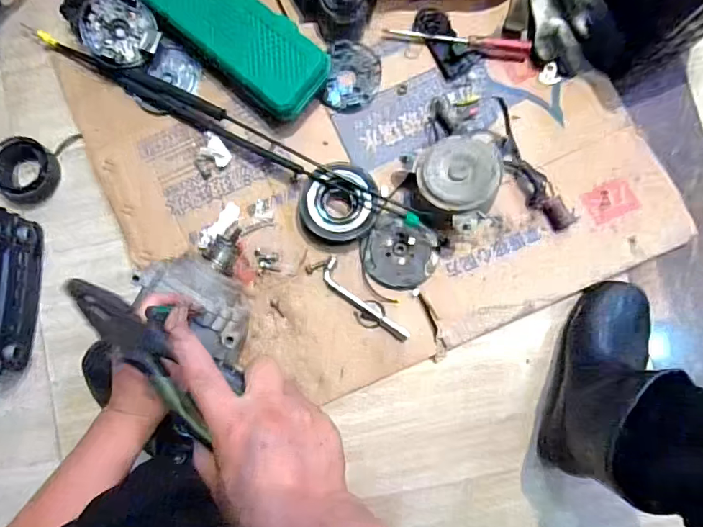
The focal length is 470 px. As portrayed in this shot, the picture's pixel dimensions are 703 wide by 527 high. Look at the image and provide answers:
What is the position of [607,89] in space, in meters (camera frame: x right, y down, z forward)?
(0.340, -0.232, 0.699)

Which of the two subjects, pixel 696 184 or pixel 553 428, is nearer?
pixel 553 428

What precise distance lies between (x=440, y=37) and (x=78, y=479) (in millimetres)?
685

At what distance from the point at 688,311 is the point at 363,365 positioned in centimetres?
44.6

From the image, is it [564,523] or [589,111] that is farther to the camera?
[589,111]

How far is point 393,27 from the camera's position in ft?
2.260

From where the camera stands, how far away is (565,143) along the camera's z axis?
0.690m

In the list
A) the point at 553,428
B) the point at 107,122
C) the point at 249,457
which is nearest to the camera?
the point at 249,457

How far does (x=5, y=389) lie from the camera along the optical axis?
1.884 ft

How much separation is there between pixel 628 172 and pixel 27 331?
83.6 centimetres

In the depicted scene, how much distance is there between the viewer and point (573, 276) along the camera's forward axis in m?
0.643

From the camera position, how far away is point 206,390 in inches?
11.07

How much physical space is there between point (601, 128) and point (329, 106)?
1.202ft

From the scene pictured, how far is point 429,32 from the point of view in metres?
0.691

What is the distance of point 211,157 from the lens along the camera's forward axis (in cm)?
64.3

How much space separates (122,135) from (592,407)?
2.293 ft

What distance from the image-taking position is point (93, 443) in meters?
0.363

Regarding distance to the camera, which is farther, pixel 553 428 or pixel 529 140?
pixel 529 140

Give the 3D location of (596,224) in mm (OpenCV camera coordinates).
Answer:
(319, -49, 669)

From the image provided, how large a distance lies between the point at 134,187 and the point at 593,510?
29.51 inches

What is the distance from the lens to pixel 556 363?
25.35 inches

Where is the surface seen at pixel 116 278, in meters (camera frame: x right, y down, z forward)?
(-0.332, 0.021, 0.620)

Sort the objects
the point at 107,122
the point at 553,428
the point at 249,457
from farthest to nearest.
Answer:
1. the point at 107,122
2. the point at 553,428
3. the point at 249,457
